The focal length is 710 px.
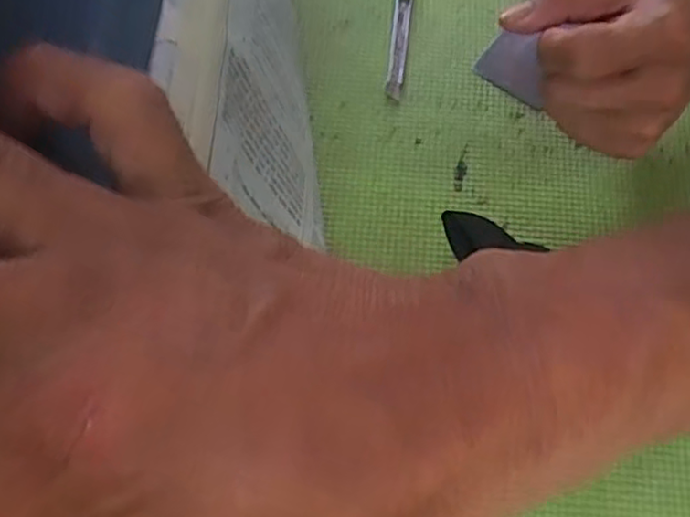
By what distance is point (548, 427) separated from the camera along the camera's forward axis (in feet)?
0.468

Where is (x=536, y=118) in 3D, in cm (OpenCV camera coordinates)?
(11.3, -8.3, 40.8)

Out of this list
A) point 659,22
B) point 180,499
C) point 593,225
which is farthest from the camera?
point 593,225

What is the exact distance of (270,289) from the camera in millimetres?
147

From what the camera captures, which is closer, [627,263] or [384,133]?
[627,263]

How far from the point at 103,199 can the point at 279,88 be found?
139 mm

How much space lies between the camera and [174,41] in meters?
0.206

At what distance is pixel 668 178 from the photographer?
0.381 meters

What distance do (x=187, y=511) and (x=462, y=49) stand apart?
36.3 centimetres

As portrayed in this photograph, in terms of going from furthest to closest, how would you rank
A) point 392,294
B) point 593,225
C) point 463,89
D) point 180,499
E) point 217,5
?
point 463,89, point 593,225, point 217,5, point 392,294, point 180,499

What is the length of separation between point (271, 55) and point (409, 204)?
0.464 ft

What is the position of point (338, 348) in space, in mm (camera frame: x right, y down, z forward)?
(-1, 18, 141)

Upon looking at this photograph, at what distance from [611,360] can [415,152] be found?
0.883 feet

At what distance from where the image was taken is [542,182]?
0.391 m

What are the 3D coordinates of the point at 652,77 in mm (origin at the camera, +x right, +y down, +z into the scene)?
(138, -82, 304)

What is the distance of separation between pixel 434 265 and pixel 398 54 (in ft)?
0.454

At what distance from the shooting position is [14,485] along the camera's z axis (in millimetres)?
120

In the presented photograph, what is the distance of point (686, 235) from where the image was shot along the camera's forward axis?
176 mm

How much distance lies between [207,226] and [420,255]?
0.743ft

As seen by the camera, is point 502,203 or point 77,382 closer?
point 77,382

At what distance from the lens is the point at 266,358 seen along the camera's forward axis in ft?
0.442

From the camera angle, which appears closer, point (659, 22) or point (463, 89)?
point (659, 22)

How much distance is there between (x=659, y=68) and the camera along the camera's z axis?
30.3cm
